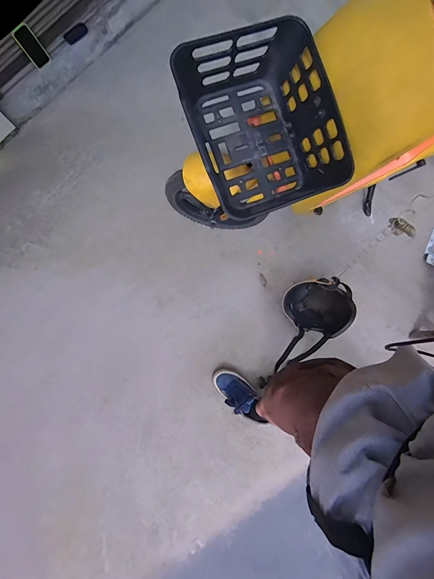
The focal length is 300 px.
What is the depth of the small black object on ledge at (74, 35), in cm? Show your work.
Endpoints: (65, 41), (85, 24)
Real size ≈ 11.7 cm
Size in the image = √((85 - 65)² + (41 - 24)²) = 26 px
Depth = focal length × real size / size in the image = 300 × 11.7 / 26 = 135.0 cm
